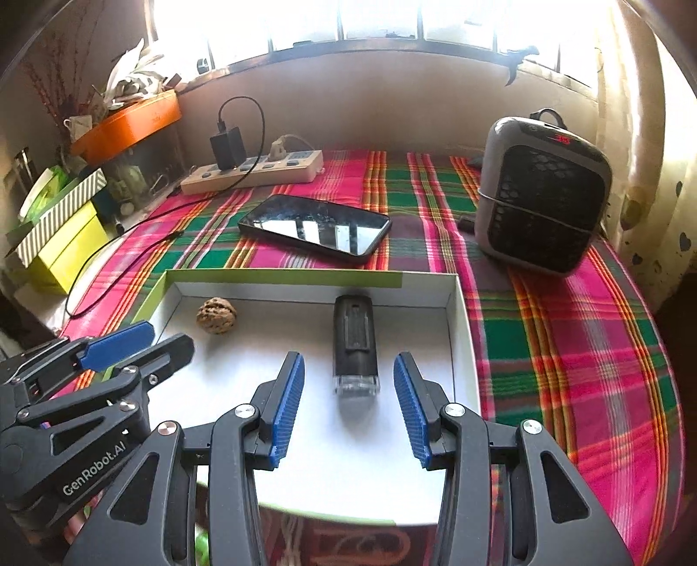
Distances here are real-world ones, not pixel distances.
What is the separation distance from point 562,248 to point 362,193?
0.240 metres

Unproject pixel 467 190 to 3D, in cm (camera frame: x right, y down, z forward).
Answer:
(16.5, -13.9, 32.2)

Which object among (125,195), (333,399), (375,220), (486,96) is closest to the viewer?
(333,399)

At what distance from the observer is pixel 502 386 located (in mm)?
147

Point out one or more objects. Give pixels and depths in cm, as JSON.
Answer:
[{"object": "brown walnut", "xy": [217, 315], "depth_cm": 17.2}, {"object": "black phone", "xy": [316, 229], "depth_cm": 25.8}, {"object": "grey heater", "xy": [540, 192], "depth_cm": 15.5}]

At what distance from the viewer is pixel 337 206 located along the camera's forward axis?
284 millimetres

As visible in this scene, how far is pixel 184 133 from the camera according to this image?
0.447 meters

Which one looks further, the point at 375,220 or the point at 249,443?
the point at 375,220

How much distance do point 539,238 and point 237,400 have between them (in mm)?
261

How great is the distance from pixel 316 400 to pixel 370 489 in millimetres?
64

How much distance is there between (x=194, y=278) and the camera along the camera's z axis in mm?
203

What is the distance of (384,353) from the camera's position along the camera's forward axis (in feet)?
0.564

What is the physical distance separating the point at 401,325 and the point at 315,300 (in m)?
0.067

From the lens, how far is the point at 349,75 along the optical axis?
35.7cm

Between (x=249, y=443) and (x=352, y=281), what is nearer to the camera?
(x=249, y=443)

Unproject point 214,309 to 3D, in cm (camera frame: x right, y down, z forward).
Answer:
(-9.3, 1.2, 17.4)

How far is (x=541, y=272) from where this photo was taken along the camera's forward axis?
198 millimetres

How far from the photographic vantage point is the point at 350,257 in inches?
9.07
